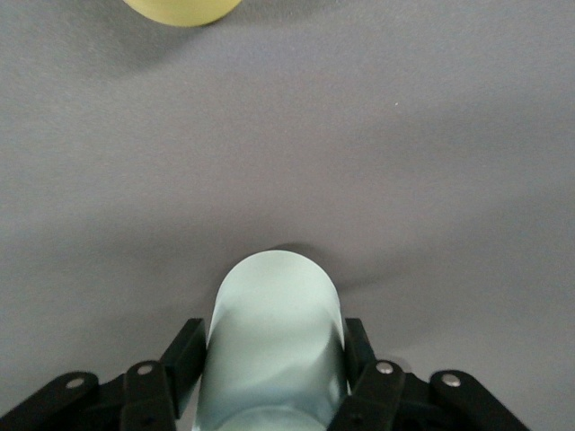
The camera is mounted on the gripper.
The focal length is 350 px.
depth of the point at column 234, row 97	17.2 cm.
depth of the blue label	Not in this picture.
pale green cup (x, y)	column 274, row 341
